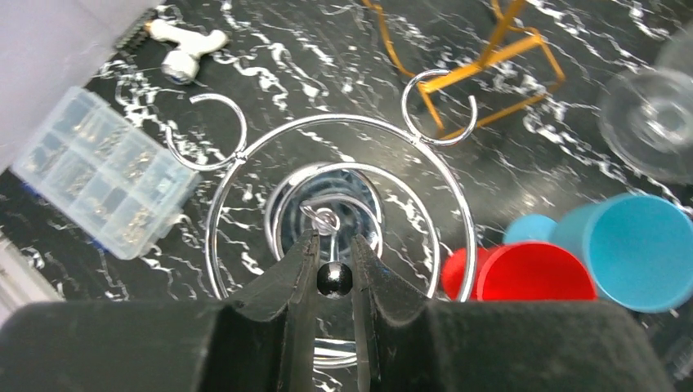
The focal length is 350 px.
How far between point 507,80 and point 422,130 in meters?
0.12

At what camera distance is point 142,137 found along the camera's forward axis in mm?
436

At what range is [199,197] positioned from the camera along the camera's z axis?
45.9 cm

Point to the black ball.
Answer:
(333, 280)

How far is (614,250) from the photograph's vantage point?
30.5 cm

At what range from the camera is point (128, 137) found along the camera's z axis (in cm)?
43.6

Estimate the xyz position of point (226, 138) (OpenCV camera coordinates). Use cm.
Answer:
(-14.9, -8.0, 46.5)

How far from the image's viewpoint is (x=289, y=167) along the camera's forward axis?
1.489ft

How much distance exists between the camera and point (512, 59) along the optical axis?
1.469 ft

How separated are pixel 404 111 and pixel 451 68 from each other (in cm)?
8.4

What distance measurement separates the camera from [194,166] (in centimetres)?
46.3

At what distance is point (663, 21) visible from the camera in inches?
17.27

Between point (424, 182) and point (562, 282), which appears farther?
point (424, 182)

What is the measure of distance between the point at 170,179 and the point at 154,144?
0.164 feet

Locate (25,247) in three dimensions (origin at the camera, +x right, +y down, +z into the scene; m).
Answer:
(-0.423, 0.064, 0.469)

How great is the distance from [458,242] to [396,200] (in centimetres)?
9.0

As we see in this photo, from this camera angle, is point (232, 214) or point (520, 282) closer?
point (520, 282)

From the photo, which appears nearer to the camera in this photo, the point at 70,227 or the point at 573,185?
the point at 573,185
